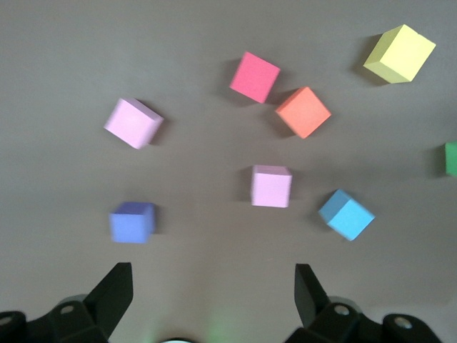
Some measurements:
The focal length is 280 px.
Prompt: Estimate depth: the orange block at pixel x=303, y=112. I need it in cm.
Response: ~45.3 cm

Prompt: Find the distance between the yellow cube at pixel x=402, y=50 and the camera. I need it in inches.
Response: ~16.6 in

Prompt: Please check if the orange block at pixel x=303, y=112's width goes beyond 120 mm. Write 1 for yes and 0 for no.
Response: 0

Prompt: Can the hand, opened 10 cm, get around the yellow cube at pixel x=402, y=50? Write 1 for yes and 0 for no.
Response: 1

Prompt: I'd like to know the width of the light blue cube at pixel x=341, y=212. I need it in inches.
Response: ~3.1 in

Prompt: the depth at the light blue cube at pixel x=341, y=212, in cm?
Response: ~49.4 cm

